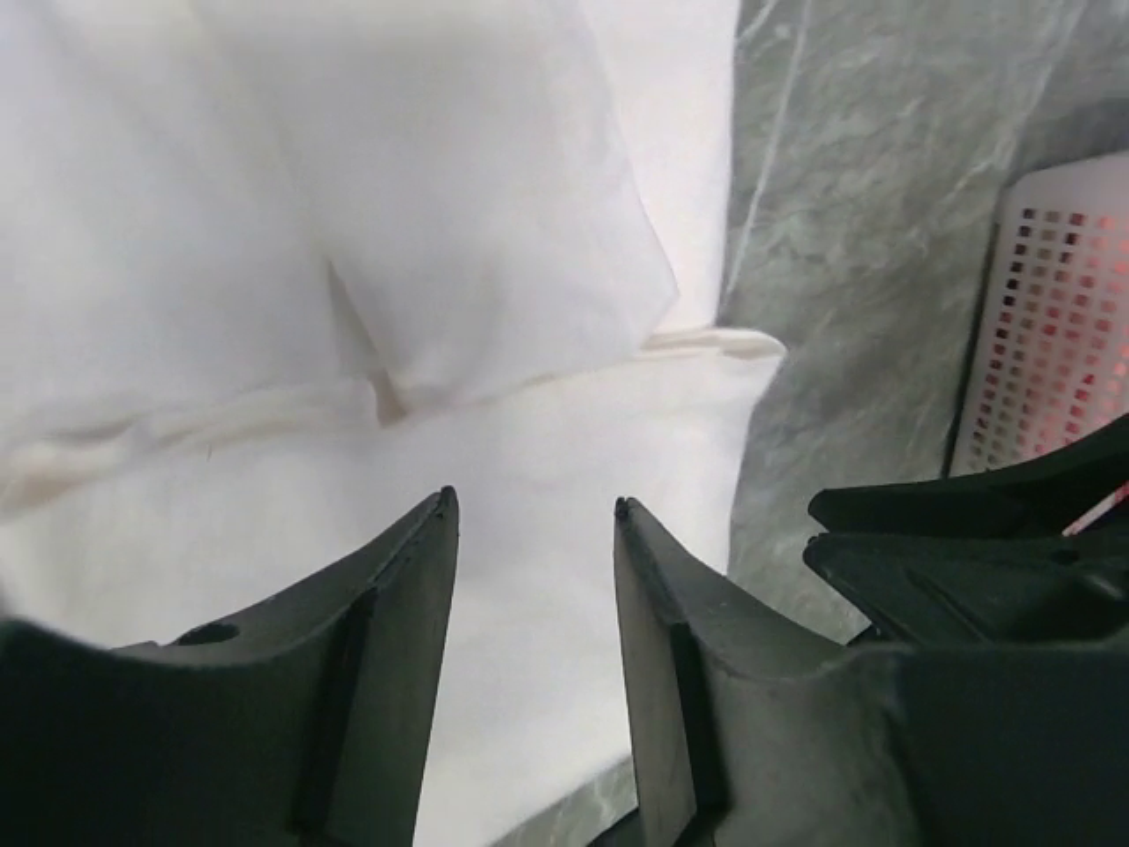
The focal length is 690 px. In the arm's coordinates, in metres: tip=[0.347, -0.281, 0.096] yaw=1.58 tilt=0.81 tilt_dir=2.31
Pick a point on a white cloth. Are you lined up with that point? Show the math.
White cloth: at (143, 554)
Where the gripper would land if lowered straight down: (373, 403)
Offset right in the picture ≈ -0.068 m
Offset up in the picture ≈ -0.029 m
Picture right, in the arm's axes = (cos(yaw), sin(yaw)) = (cos(1.58), sin(1.58)) = (-0.009, 1.000)
Picture up, in the arm's axes = (-sin(yaw), cos(yaw)) = (-1.000, -0.009)
Move = offset right * picture right + offset up * picture up = -0.068 * (-0.009, 1.000) + (-0.029) * (-1.000, -0.009) = (0.030, -0.068) m
New position = tip + move = (0.347, -0.281) + (0.030, -0.068) = (0.377, -0.349) m
Distance to move = sqrt(0.030^2 + (-0.068)^2) = 0.074 m
Lined up (within 0.02 m)? 0.074 >= 0.02, so no
